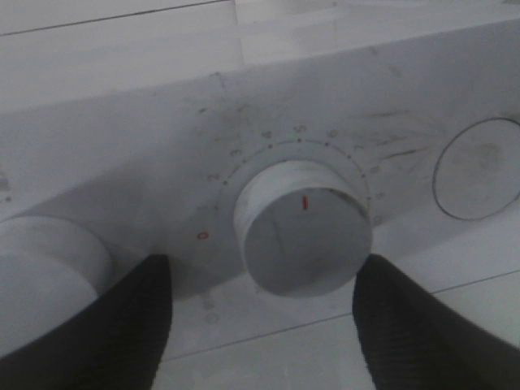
The separation between the fingertips and the round button measures 78 millimetres.
